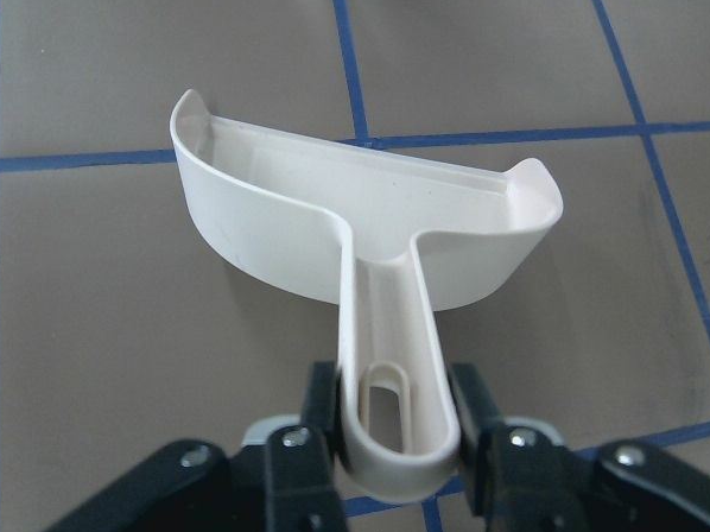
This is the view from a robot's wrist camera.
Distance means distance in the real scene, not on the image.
The distance from point [35, 216] to point [318, 333] is 7.5in.
Of point [209, 116] and point [537, 16], the camera is farther from point [537, 16].
Looking through the camera, point [26, 337] is about 12.5in away.
Between point [35, 216] and point [23, 530], the one that comes first in depth is point [23, 530].
The Euclidean distance from point [209, 116] to point [537, 16] measures 11.8in.
